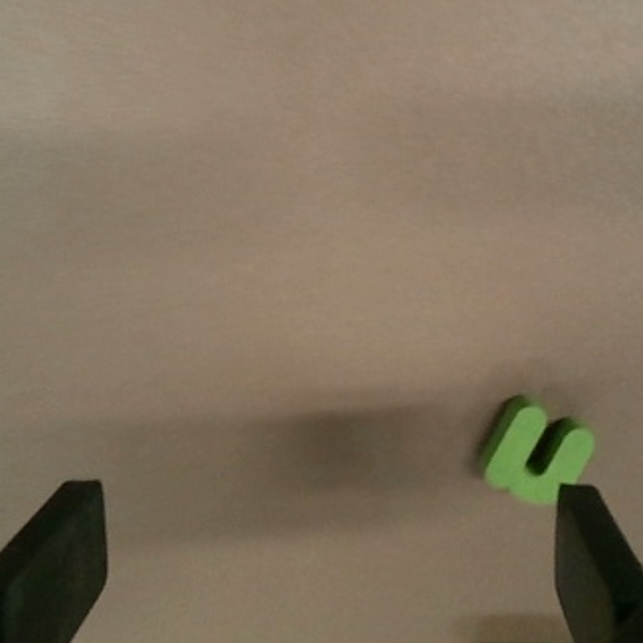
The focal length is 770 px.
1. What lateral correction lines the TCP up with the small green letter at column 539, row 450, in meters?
right 0.053
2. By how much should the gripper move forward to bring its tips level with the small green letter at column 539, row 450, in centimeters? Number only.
4.1
